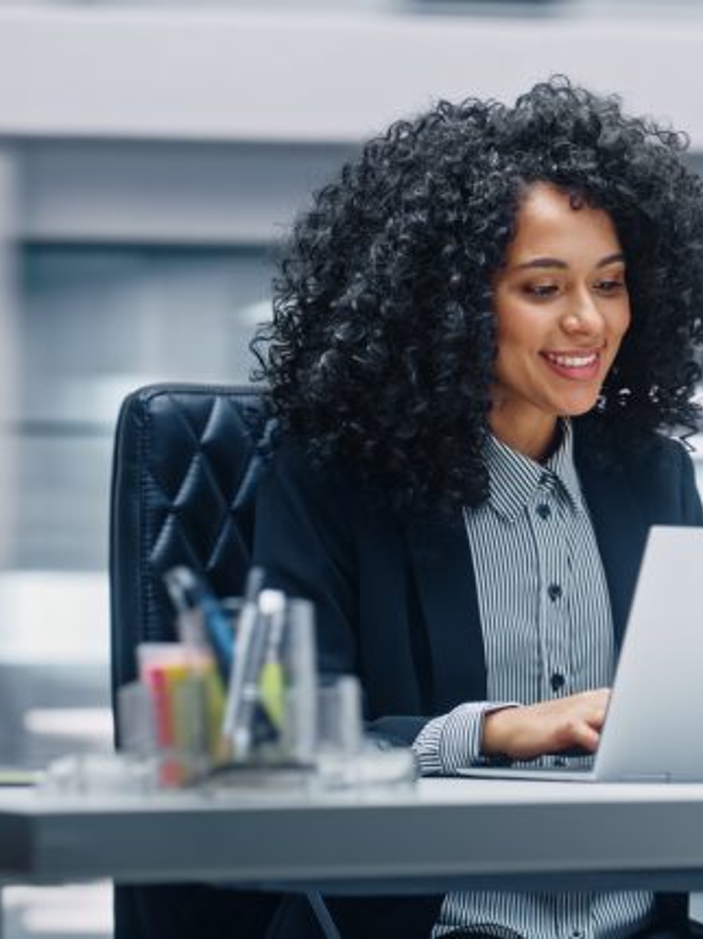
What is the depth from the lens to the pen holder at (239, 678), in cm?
247.3
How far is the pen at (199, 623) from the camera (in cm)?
248.7
